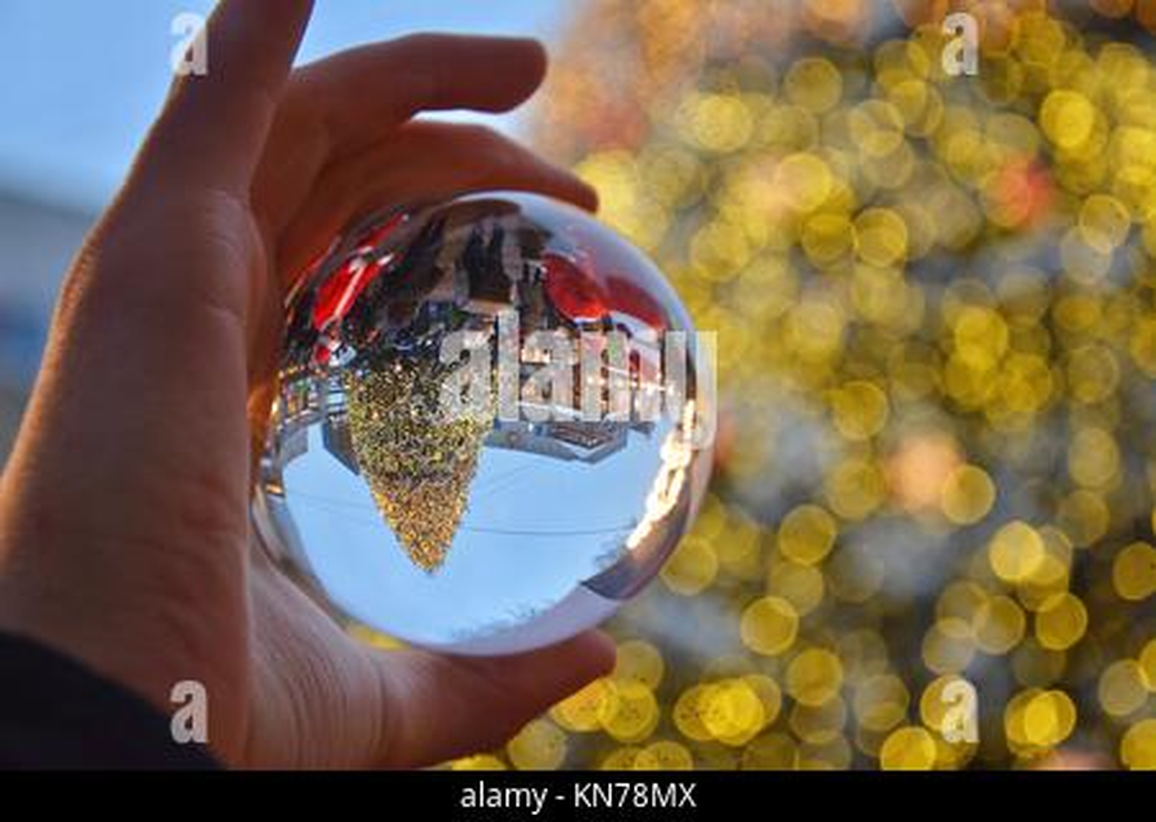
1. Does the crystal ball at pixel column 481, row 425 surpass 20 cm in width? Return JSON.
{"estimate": false}
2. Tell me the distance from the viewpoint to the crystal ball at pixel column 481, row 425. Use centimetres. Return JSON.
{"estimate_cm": 36.6}
